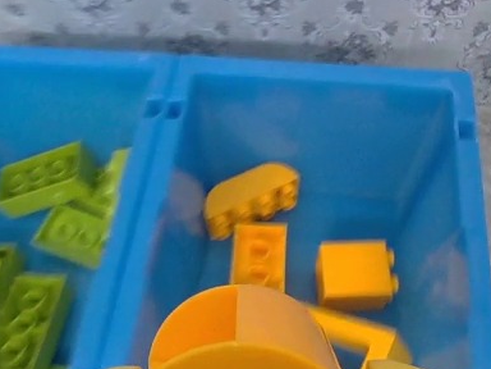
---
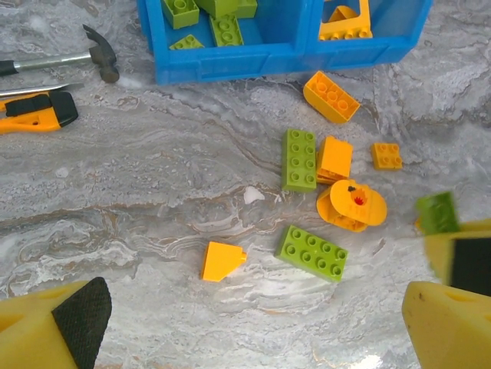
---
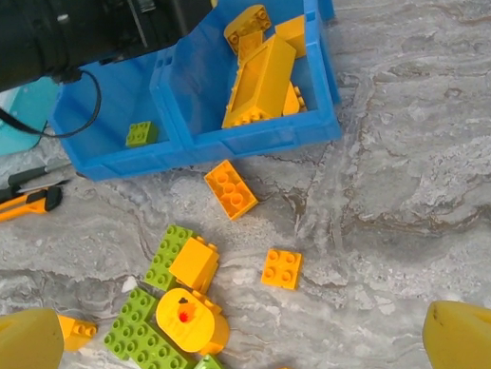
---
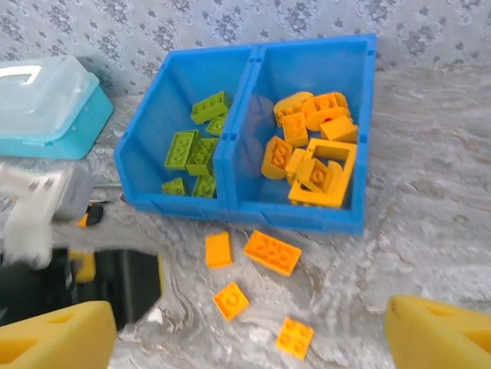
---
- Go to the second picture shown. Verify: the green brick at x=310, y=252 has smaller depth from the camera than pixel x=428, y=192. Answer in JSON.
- {"answer": true}
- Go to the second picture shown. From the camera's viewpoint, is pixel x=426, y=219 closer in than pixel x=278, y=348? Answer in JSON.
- {"answer": true}
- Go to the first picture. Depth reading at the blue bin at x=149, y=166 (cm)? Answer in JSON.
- {"answer_cm": 23.5}
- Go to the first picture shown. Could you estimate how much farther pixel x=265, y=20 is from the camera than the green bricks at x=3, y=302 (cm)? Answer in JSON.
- {"answer_cm": 5.2}
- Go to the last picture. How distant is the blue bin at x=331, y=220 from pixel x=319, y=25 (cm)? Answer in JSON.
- {"answer_cm": 32.3}
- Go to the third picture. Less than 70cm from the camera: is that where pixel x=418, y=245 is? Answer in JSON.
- {"answer": true}
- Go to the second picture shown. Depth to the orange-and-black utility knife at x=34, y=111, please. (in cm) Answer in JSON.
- {"answer_cm": 27.1}
